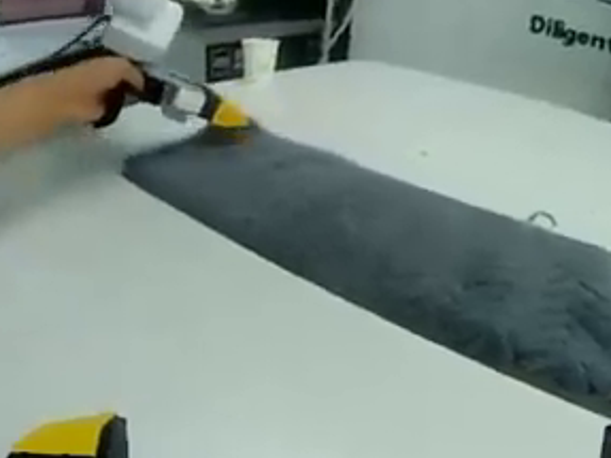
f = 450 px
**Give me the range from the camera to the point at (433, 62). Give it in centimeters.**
262.0cm.

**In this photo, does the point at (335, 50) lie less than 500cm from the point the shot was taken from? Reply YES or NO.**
YES.

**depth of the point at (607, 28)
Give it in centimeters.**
191.1cm.

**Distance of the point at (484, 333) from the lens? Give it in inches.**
9.7in.

